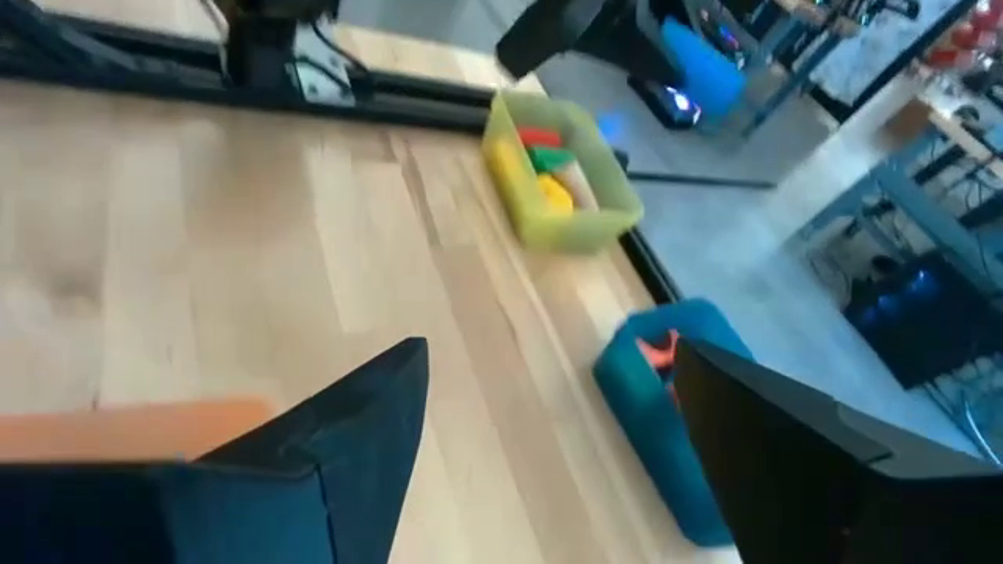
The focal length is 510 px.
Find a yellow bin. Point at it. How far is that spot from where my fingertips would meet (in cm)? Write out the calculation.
Where the fingertips would meet: pixel (548, 364), depth ≈ 10.9 cm
Yellow bin: pixel (580, 232), depth ≈ 51.5 cm
Forward = object depth - fingertip depth = 51.5 - 10.9 = 40.6 cm
Right of the fingertips ≈ 7.3 cm
Down from the fingertips ≈ -6.5 cm
Total distance = √(forward² + right² + down²) = √(40.6² + 7.3² + (-6.5)²) = 41.8 cm
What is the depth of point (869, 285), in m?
2.56
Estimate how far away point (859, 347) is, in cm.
243.0
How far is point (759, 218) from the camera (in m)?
2.82
